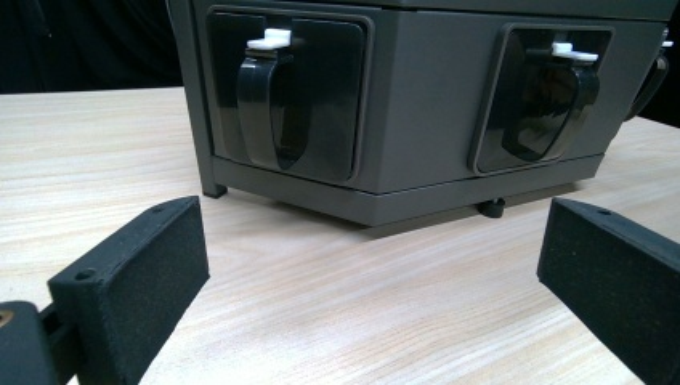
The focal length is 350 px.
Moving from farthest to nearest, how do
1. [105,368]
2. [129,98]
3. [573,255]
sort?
1. [129,98]
2. [573,255]
3. [105,368]

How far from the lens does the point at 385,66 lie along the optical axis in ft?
0.468

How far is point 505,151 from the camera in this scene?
19.7cm

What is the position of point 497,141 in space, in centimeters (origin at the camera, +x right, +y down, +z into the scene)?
(8.8, -2.8, 19.1)

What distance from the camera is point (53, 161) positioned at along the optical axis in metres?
0.247

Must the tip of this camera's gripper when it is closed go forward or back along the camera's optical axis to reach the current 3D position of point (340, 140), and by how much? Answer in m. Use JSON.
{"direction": "forward", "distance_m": 0.046}

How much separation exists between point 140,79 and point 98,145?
1923mm

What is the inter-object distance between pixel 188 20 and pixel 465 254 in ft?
0.605

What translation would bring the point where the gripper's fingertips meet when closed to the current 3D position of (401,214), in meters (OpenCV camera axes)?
(0.024, 0.005, 0.076)

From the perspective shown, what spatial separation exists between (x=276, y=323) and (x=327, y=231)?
0.068m

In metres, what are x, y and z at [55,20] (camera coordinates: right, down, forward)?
(-1.182, -0.721, 1.444)

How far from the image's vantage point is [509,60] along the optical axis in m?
0.166

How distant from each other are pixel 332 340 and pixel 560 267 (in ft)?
0.279

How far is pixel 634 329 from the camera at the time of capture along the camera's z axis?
0.073m

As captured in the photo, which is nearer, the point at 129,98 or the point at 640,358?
the point at 640,358

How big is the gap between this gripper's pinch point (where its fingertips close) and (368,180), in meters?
0.060

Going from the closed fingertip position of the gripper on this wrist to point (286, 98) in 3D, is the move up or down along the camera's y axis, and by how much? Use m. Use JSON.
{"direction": "up", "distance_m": 0.046}

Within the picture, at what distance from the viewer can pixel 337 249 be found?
18.6cm

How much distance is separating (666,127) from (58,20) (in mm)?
2031

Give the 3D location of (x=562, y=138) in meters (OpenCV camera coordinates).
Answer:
(0.117, -0.028, 0.180)

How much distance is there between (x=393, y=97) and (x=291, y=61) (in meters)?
0.046

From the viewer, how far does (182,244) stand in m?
0.079

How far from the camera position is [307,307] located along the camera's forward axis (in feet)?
0.493

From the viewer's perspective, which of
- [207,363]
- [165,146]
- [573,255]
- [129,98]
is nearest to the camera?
[573,255]

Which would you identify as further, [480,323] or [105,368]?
[480,323]

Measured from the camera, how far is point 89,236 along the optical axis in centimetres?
17.9

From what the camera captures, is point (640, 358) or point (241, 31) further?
point (241, 31)
